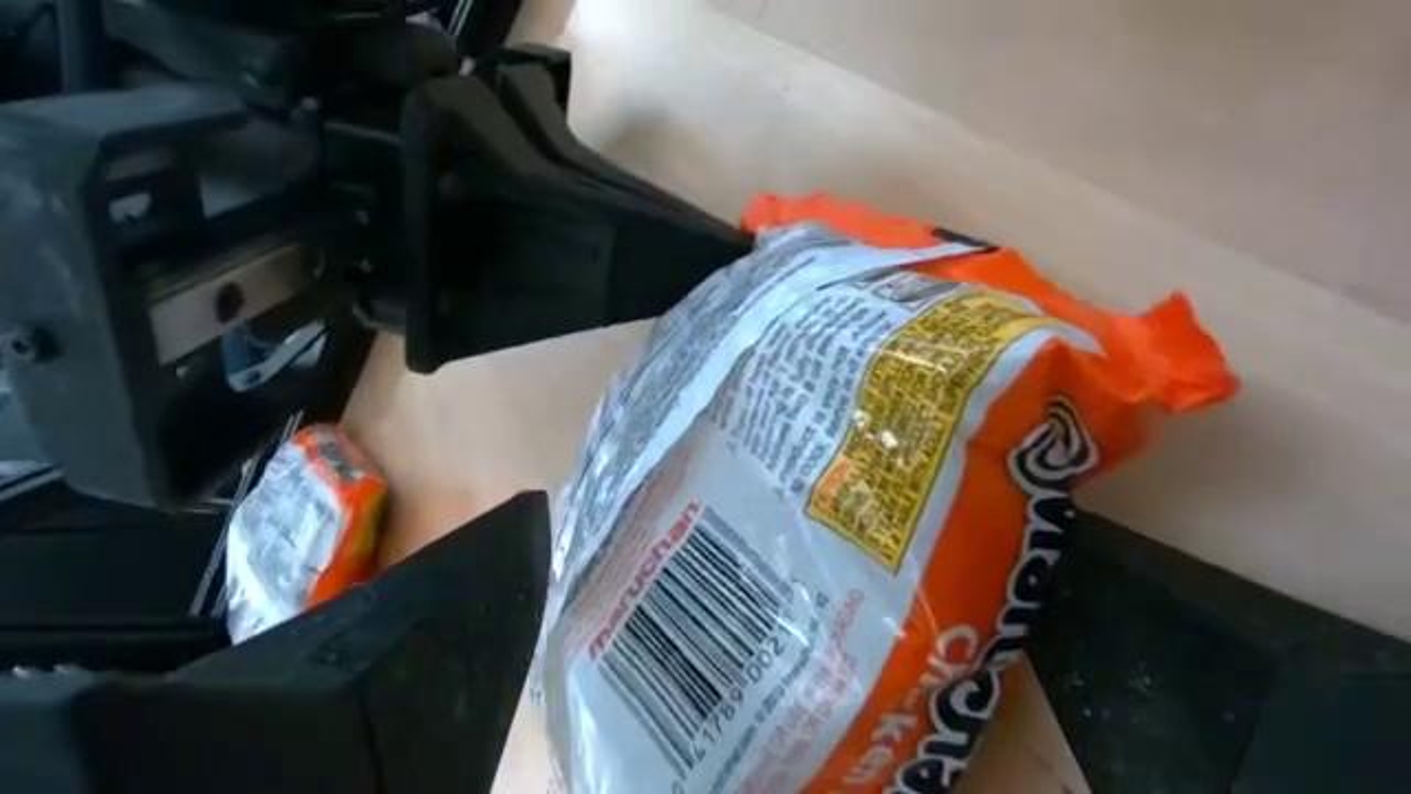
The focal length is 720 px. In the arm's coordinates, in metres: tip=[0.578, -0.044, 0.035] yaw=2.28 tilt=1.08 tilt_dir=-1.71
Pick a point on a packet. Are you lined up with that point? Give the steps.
Packet: pixel (838, 442)
Where the gripper would land if lowered straight down: (773, 519)
Error right in the picture ≈ 0.021 m
Error up in the picture ≈ 0.006 m
Picture right, in the arm's axes = (cos(yaw), sin(yaw)) = (cos(2.28), sin(2.28)) = (-0.651, 0.759)
Picture up, in the arm's axes = (-sin(yaw), cos(yaw)) = (-0.759, -0.651)
Move = error right × picture right + error up × picture up = 0.021 × (-0.651, 0.759) + 0.006 × (-0.759, -0.651) = (-0.018, 0.012) m
New position = tip + move = (0.578, -0.044) + (-0.018, 0.012) = (0.560, -0.032) m
Distance to move = √((-0.018)² + 0.012²) = 0.022 m
Lined up (within 0.02 m)? 0.022 ≥ 0.02, so no
